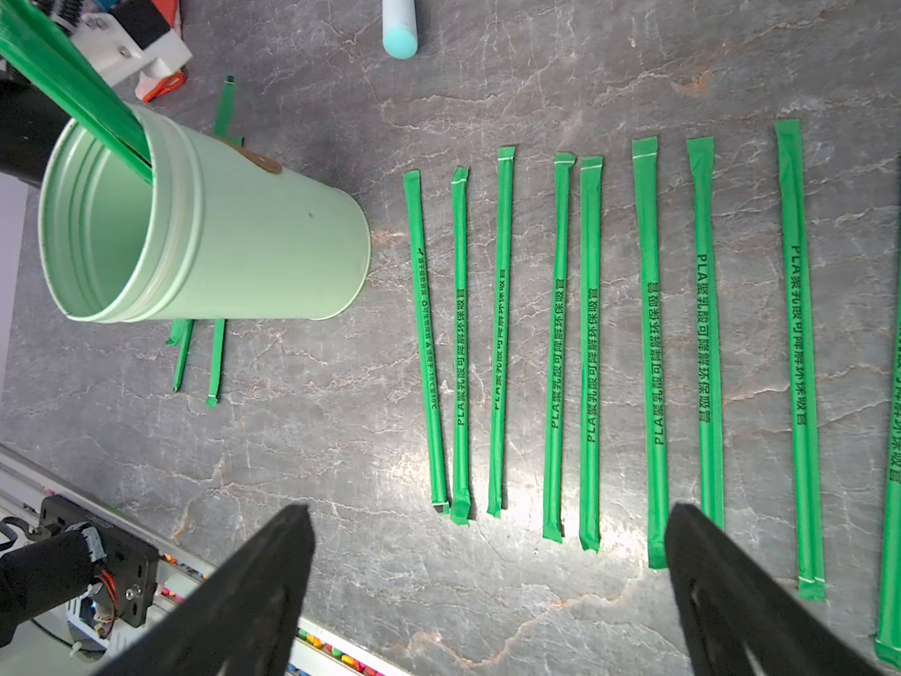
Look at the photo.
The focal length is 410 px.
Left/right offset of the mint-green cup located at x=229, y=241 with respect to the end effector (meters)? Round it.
That's 0.14 m left.
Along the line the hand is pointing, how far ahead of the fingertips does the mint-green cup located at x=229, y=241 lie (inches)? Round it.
Something like 6 in.
